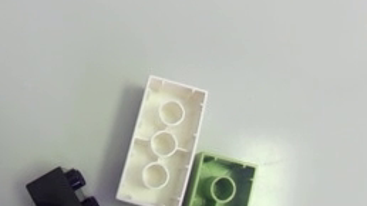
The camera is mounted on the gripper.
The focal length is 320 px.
The camera depth at the white brick at 161,141 is 157 mm.
The camera depth at the lime brick at 213,203 is 157 mm.
The camera depth at the point at 77,176 is 141 mm.
